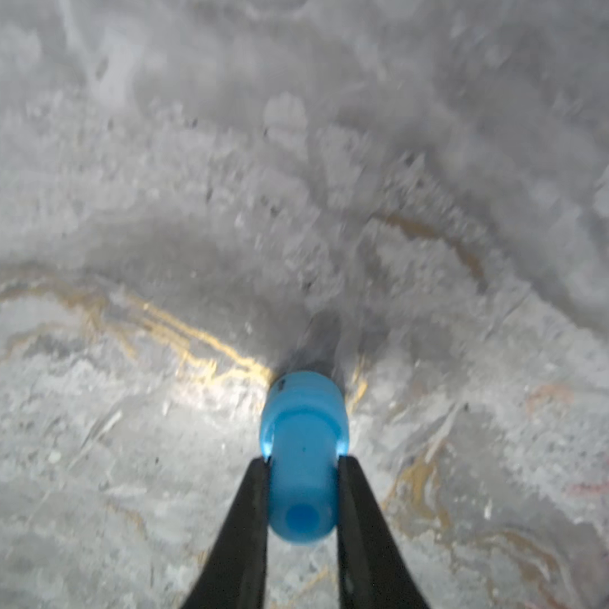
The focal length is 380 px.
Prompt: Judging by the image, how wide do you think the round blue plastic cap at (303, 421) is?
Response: 17 mm

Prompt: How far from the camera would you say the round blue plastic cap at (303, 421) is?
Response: 97 mm

